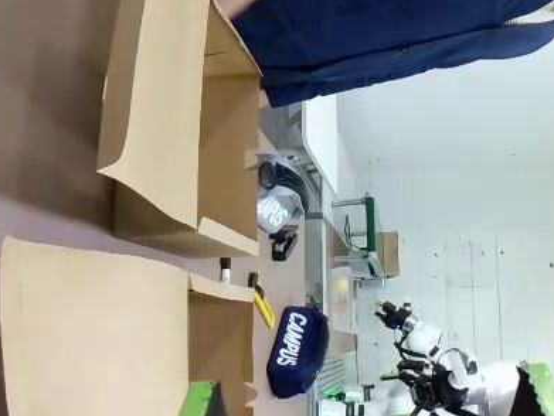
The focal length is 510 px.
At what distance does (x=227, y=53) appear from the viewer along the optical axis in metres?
0.615

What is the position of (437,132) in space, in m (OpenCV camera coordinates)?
(1.117, -0.550, 3.485)

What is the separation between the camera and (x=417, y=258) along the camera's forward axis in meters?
3.697

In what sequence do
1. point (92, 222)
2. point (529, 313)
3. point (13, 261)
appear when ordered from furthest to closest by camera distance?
point (529, 313) → point (92, 222) → point (13, 261)

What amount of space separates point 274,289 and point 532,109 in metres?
2.804

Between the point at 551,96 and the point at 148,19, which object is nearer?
the point at 148,19

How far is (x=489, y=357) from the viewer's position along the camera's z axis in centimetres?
333.9

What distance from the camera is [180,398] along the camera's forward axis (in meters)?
0.379

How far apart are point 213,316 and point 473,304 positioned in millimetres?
3299

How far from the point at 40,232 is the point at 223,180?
298 mm

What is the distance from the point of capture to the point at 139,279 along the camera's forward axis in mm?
346

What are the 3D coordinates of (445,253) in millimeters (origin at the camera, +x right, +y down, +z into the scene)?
(1243, 333, 3646)

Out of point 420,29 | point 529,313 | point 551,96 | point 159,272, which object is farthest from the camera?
point 529,313

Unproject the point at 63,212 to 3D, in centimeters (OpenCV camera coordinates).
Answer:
(-17.3, 0.1, 39.1)

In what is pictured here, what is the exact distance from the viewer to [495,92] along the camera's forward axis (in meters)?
2.985

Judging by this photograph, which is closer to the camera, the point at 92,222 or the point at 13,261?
the point at 13,261

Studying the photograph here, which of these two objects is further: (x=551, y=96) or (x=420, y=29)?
(x=551, y=96)

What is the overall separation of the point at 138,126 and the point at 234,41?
33.1 cm

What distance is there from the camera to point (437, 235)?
12.140 ft

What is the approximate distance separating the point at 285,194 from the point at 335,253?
149.5cm

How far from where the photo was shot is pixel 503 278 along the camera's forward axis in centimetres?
347.3

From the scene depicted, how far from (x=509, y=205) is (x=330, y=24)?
334.8 centimetres

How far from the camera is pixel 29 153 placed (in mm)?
355
